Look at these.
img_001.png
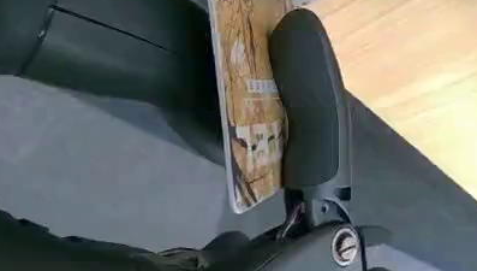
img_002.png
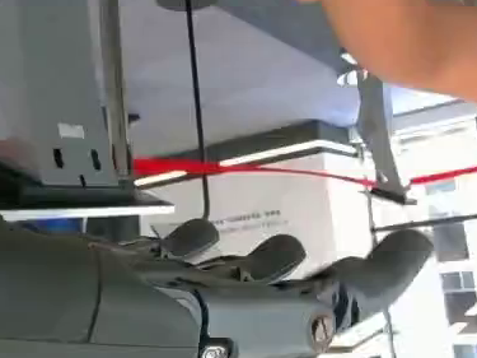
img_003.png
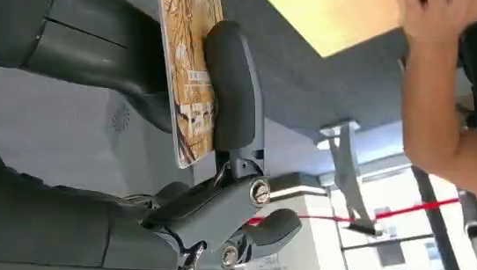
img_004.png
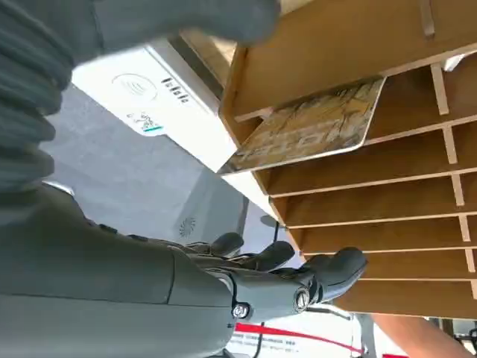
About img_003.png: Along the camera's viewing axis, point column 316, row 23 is 49 cm out.
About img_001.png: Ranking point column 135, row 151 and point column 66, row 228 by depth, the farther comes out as point column 66, row 228.
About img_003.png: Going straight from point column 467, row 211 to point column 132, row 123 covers 157 cm.
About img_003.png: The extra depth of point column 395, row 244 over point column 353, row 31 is 522 cm.
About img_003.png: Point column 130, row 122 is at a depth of 126 cm.
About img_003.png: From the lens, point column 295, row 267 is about 526 cm away.
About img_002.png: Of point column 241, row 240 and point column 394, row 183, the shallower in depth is point column 394, row 183.
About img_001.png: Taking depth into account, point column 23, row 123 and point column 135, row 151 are 36 cm apart.
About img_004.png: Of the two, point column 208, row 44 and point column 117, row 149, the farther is point column 117, row 149.
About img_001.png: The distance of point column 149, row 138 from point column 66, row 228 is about 92 cm.
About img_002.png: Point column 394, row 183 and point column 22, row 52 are 271 cm apart.
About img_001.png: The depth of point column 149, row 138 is 180 cm.
